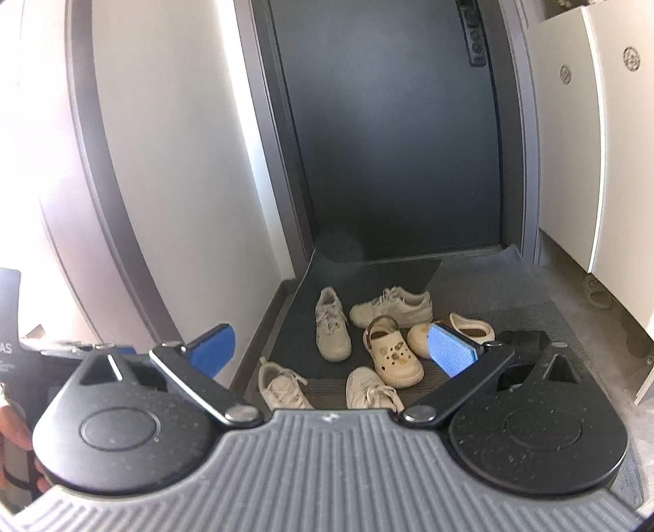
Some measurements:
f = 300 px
1. Estimate depth: the surface at (503, 356). Measure in meters. A rough figure will do.
It's roughly 0.08 m from the lens.
2. Okay, the surface at (344, 64) versus the clogs seen at (395, 352): which one's closer to the camera?
The clogs seen at (395, 352) is closer.
3. Depth reading at the surface at (245, 123)? Measure in meters. A rough figure will do.
I'd estimate 1.05 m.
4. Estimate how far from the lens the surface at (244, 36) is. Measure in meters. A rough figure will do.
Its depth is about 0.89 m.
5. How much more distant than the surface at (594, 231) is the surface at (450, 100)? Measure in meters. A rough figure will do.
About 0.40 m.
